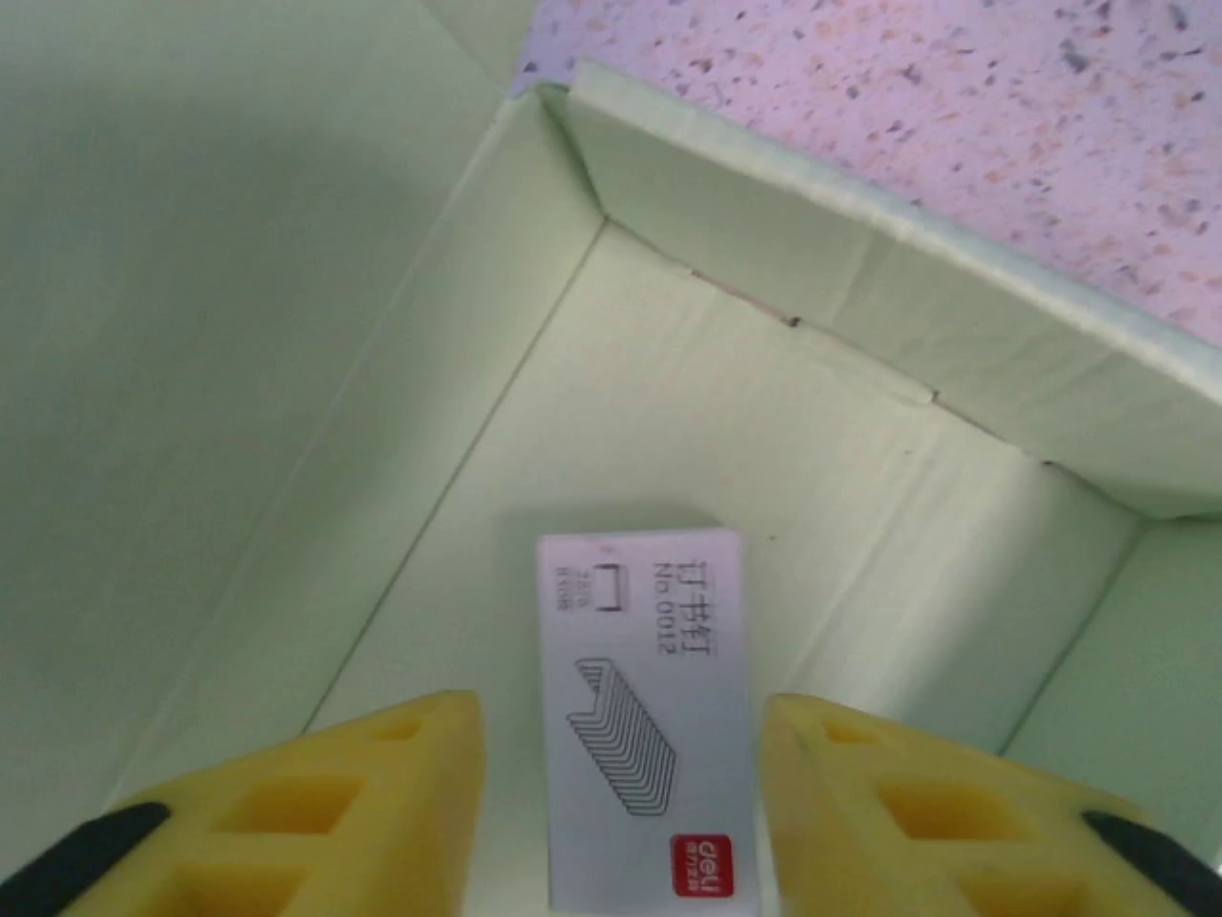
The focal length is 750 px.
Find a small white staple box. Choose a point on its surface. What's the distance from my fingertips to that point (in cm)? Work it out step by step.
Where the fingertips would meet: pixel (620, 730), depth ≈ 9.3 cm
Small white staple box: pixel (650, 705), depth ≈ 10.8 cm
Forward = object depth − fingertip depth = 10.8 − 9.3 = 1.5 cm
Right of the fingertips ≈ 0.4 cm
Down from the fingertips ≈ 0.2 cm
Straight-line distance = √(forward² + right² + down²) = √(1.5² + 0.4² + 0.2²) = 1.6 cm
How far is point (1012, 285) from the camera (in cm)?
8.1
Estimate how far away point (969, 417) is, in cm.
11.8
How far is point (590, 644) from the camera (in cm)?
11.0
